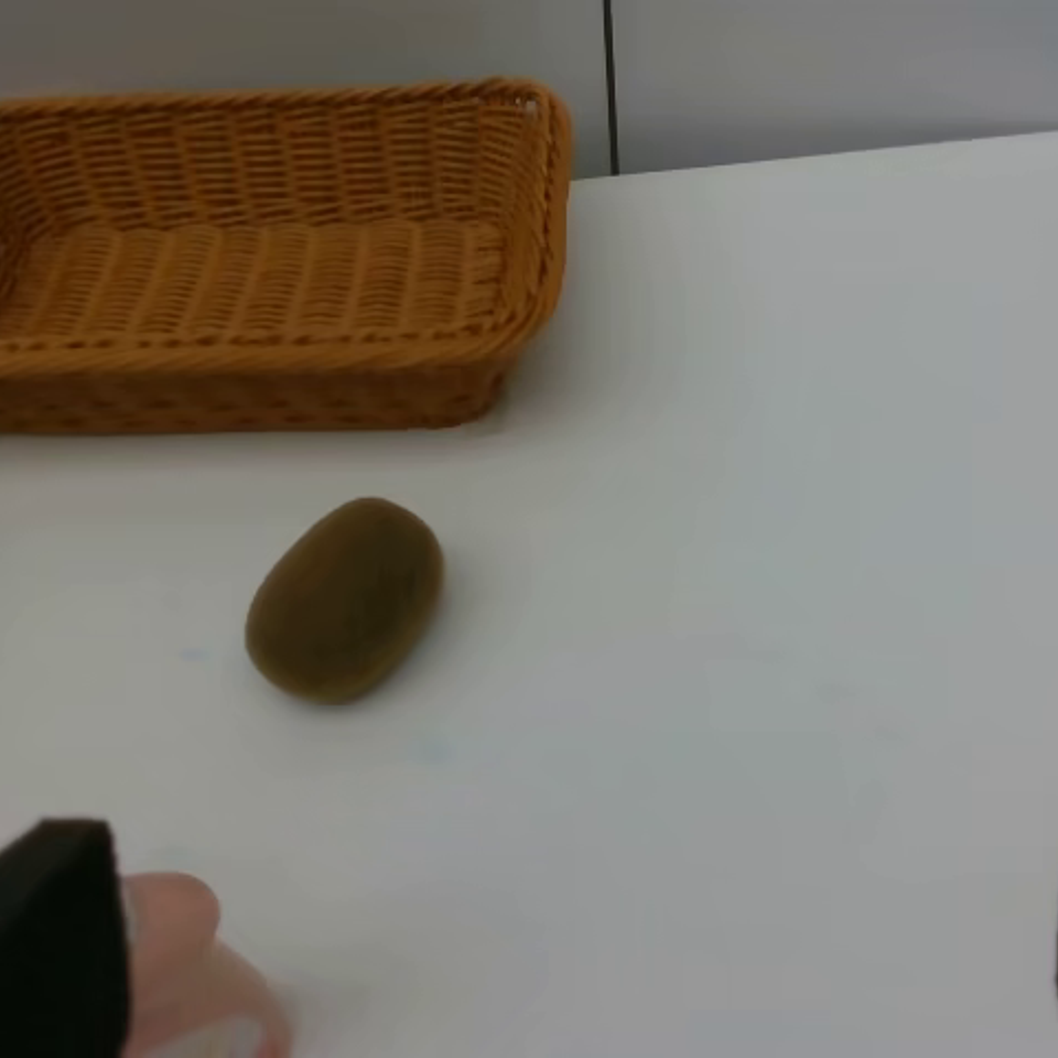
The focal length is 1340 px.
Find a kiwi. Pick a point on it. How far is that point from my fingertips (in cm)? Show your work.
Where the fingertips would meet: pixel (581, 865), depth ≈ 12.0 cm
Kiwi: pixel (347, 600), depth ≈ 45.5 cm
Ahead = object depth - fingertip depth = 45.5 - 12.0 = 33.5 cm
Right of the fingertips ≈ -7.3 cm
Down from the fingertips ≈ -0.6 cm
Distance = √(ahead² + right² + down²) = √(33.5² + (-7.3)² + (-0.6)²) = 34.3 cm
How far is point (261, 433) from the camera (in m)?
0.56
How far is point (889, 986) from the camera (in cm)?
38.5
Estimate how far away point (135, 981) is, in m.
0.32
